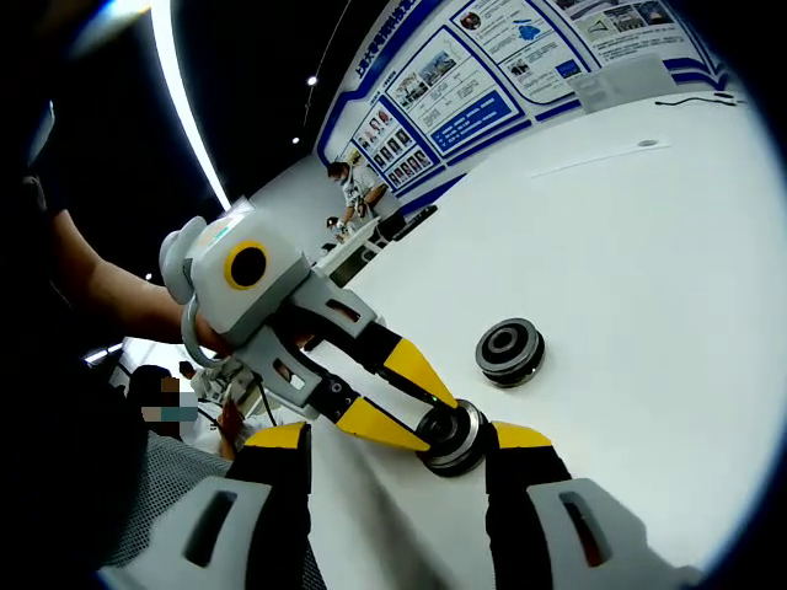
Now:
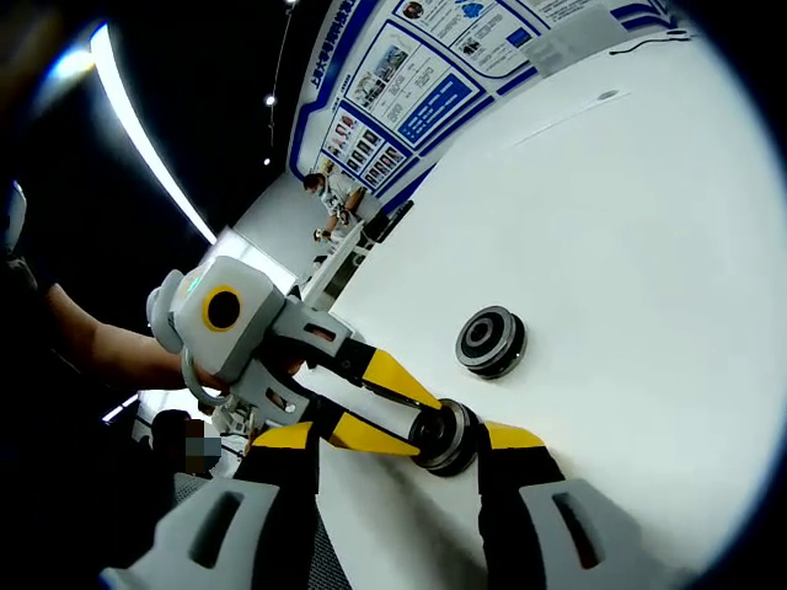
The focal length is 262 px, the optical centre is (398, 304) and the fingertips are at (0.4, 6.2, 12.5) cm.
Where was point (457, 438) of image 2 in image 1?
[470, 439]
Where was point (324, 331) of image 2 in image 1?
[347, 310]
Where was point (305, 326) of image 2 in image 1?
[328, 301]
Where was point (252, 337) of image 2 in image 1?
[270, 302]
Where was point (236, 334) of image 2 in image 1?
[255, 296]
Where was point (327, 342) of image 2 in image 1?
[350, 322]
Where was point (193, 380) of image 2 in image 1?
[192, 337]
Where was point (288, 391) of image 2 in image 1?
[298, 365]
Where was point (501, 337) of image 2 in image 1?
[523, 348]
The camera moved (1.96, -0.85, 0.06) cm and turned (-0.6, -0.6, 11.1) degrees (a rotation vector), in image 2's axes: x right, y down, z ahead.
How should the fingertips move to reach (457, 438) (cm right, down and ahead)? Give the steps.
In image 1: (470, 439)
Lens distortion: too large to triangulate
Depth by eye ≈ 11.1 cm
Right of the camera ≈ 2.8 cm
Down from the camera ≈ 6.4 cm
From the fingertips = (right, down, depth) − fingertips = (2.8, 6.4, 11.1) − (0.4, 6.2, 12.5) = (2.4, 0.2, -1.4) cm
Between the fingers? maybe
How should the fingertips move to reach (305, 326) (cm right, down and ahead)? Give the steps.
In image 1: (328, 301)
Lens distortion: too large to triangulate
Depth by eye ≈ 16.3 cm
Right of the camera ≈ -6.1 cm
Down from the camera ≈ 1.4 cm
From the fingertips = (right, down, depth) − fingertips = (-6.1, 1.4, 16.3) − (0.4, 6.2, 12.5) = (-6.5, -4.8, 3.8) cm
Between the fingers? no
